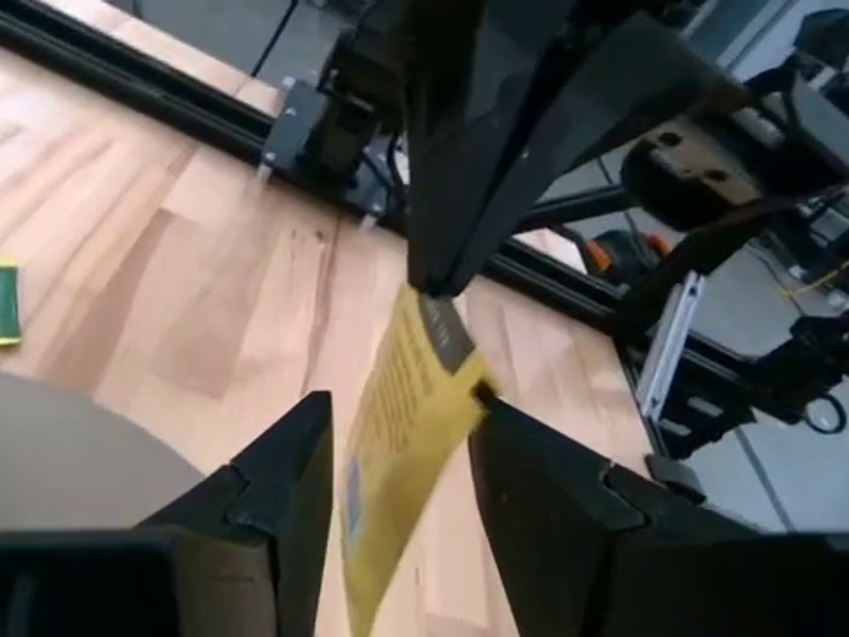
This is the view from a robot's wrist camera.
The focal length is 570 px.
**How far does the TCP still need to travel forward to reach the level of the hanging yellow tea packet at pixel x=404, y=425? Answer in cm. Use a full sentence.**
Along the gripper's pointing direction, the hanging yellow tea packet at pixel x=404, y=425 lies ahead of the fingertips by 1.0 cm.

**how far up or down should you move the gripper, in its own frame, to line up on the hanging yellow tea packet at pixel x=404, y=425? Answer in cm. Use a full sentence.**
Looking through the wrist camera, the vertical separation between the gripper's forward line and the hanging yellow tea packet at pixel x=404, y=425 is 0.6 cm down.

